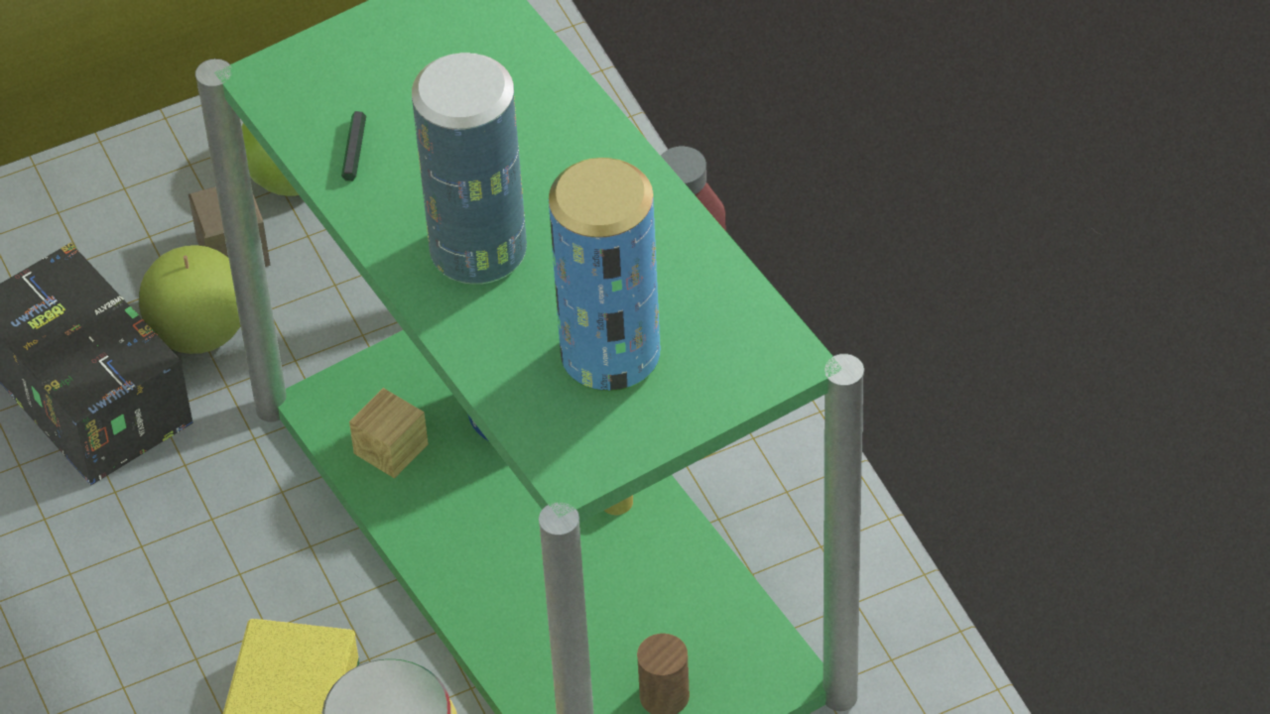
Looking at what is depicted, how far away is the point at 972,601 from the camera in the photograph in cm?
333.2

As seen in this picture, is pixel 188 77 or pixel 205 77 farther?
pixel 188 77

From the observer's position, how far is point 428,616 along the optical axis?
2.37m

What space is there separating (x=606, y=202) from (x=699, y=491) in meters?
0.47

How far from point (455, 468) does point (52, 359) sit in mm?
258

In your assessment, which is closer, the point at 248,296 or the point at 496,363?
the point at 496,363

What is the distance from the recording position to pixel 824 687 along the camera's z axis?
2.31 meters

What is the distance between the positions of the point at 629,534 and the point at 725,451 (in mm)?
94

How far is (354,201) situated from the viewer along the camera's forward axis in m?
2.17

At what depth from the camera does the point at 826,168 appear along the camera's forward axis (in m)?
3.64

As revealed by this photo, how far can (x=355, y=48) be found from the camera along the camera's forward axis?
7.362 feet

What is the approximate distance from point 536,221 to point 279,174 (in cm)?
43.2

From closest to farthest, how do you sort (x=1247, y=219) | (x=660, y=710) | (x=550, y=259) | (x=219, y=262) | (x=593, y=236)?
(x=593, y=236) → (x=550, y=259) → (x=660, y=710) → (x=219, y=262) → (x=1247, y=219)

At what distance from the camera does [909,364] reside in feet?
11.46

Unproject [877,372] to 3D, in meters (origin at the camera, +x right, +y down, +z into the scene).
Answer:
(0.215, 0.014, 3.490)

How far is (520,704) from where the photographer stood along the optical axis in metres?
2.32

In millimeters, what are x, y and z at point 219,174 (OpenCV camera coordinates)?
(-242, -107, 2290)
